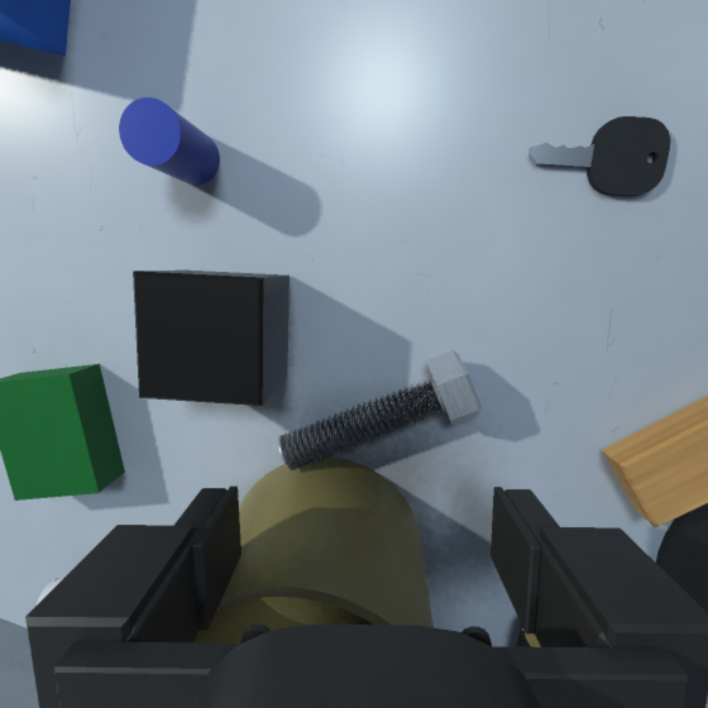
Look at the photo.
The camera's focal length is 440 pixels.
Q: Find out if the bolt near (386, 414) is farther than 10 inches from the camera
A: Nope
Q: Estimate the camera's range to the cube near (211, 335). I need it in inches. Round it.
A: 6 inches
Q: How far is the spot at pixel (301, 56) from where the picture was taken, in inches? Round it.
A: 6 inches
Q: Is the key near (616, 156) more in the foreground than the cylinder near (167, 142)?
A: Nope
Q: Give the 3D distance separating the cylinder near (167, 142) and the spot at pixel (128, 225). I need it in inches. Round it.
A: 2 inches
